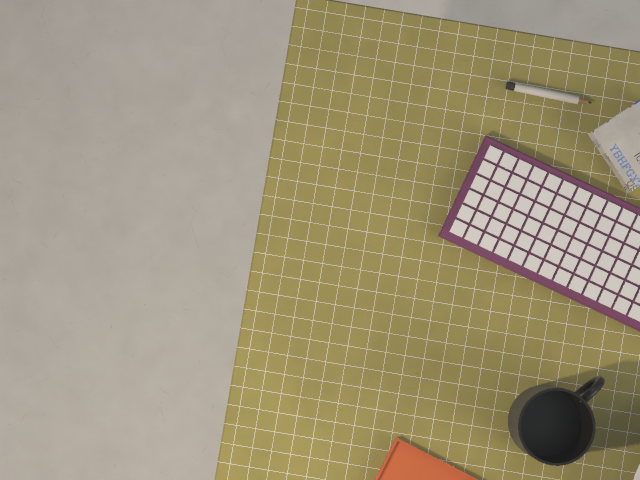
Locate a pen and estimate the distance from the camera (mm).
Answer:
(545, 93), 2012 mm

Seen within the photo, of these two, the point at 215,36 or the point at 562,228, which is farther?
the point at 215,36

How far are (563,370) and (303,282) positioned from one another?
1.049ft

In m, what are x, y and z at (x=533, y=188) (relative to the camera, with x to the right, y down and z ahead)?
(0.248, -0.060, 1.999)

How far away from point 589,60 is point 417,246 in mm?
298

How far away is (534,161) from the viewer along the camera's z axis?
2004mm

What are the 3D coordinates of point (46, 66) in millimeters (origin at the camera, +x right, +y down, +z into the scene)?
(-424, -269, 2669)

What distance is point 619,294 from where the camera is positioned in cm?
199.6

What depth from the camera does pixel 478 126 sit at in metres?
2.02

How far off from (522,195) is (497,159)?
51 millimetres

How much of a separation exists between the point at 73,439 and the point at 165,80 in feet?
1.87

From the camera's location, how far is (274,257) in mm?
2012

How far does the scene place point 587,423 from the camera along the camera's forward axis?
1938 mm

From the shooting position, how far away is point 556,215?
199.8 cm

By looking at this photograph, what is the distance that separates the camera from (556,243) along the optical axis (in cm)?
199.6

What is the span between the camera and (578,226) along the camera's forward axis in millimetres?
2000

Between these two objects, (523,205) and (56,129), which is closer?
(523,205)

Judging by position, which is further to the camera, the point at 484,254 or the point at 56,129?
the point at 56,129
